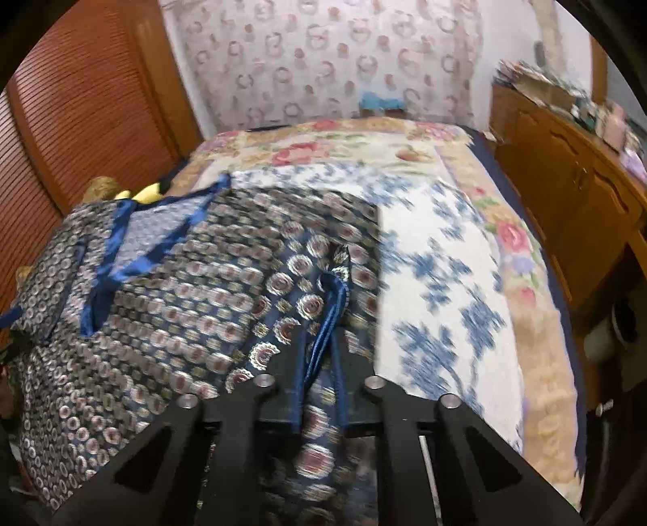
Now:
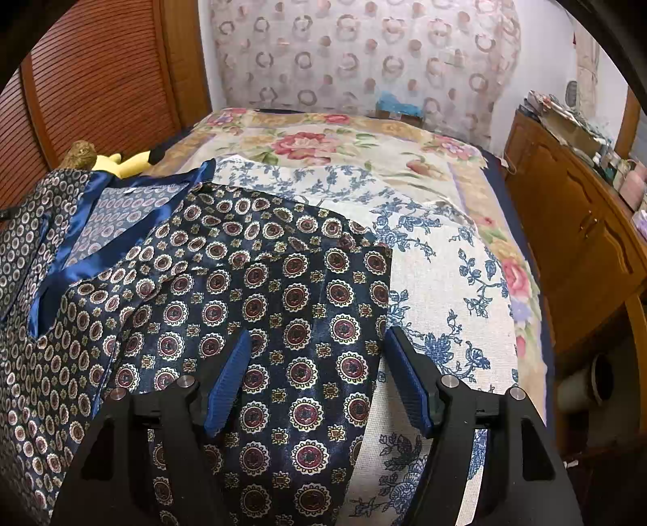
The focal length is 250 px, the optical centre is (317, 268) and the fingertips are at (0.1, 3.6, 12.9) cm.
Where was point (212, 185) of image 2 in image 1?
[232, 190]
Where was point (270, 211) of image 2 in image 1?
[283, 197]
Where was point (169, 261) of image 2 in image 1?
[211, 246]
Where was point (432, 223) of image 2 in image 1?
[408, 185]
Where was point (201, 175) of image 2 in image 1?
[222, 185]
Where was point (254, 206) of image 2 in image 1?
[270, 197]
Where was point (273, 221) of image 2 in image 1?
[287, 203]
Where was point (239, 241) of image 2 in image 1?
[264, 222]
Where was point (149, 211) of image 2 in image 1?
[183, 218]
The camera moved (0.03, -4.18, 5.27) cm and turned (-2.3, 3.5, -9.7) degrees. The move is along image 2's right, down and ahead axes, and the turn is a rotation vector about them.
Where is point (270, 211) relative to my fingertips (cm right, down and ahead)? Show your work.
Same point in image 1: (283, 197)
Lens distortion: small
Corrected for the turn = (283, 197) rotated by (2.3, -3.5, 9.7) degrees = (280, 179)
Parallax in y = 179 - 211 = -32 px
Pixels from centre = 179 - 268 = -89 px
Depth = (focal length × move down - pixels from centre × move ahead) / parallax = (250 × (-4.18) - (-89) × 5.27) / (-32) = (-1045 - (-469.03)) / (-32) = -575.97 / (-32) = 18.0 cm
Right of the camera ≈ -3.4 cm
Down from the camera ≈ -4.2 cm
From the fingertips = (right, down, depth) - fingertips = (-3.4, -4.2, 18.0) - (0.1, 3.6, 12.9) = (-3.5, -7.8, 5.1) cm
Between the fingers? no
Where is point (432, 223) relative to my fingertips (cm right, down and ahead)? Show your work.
Same point in image 1: (408, 185)
Lens distortion: too large to triangulate
Depth by eye ≈ 18.0 cm
Right of the camera ≈ 9.0 cm
Down from the camera ≈ -3.5 cm
From the fingertips = (right, down, depth) - fingertips = (9.0, -3.5, 18.0) - (0.1, 3.6, 12.9) = (8.9, -7.1, 5.1) cm
Between the fingers? no
